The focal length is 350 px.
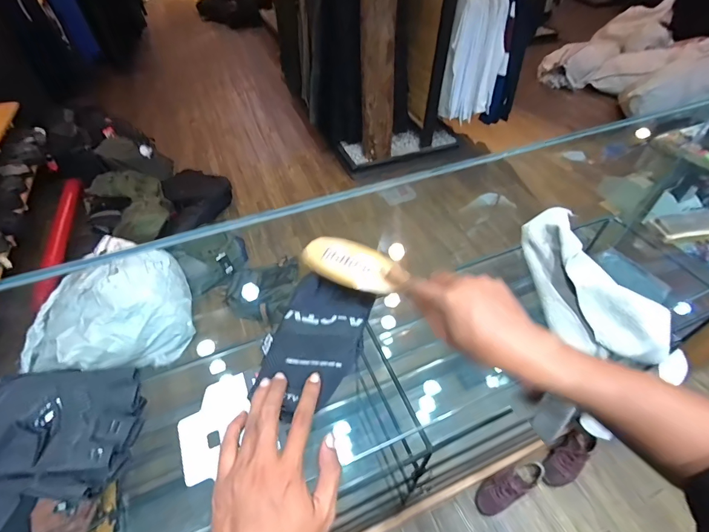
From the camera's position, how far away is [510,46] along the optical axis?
230.2 cm

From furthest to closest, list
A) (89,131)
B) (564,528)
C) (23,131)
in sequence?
(89,131)
(23,131)
(564,528)

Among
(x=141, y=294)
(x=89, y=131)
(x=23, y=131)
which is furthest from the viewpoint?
(x=89, y=131)

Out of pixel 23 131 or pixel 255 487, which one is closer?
pixel 255 487

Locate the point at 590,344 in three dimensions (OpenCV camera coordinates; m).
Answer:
(0.278, 0.092, 0.418)

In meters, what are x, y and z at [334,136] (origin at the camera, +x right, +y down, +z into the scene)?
(-0.143, -0.939, 2.576)

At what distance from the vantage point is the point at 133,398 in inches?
14.06

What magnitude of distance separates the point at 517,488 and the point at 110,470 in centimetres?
134.1

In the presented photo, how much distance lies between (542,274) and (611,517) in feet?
4.369

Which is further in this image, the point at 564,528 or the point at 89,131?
the point at 89,131

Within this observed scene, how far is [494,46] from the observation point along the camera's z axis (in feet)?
7.424

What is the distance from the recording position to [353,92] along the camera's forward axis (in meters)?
2.311

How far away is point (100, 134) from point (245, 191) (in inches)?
38.42

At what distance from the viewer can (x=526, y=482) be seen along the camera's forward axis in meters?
1.255

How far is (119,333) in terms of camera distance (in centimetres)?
146.5

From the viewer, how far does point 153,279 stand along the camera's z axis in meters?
1.545

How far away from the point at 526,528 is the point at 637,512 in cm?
37.9

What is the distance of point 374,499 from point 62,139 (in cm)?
260.8

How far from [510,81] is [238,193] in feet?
6.739

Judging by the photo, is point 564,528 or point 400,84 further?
point 400,84

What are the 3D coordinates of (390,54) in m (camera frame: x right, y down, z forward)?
(0.216, -1.269, 2.124)

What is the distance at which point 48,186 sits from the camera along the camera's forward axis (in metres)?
2.044

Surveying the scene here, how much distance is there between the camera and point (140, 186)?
79.56 inches
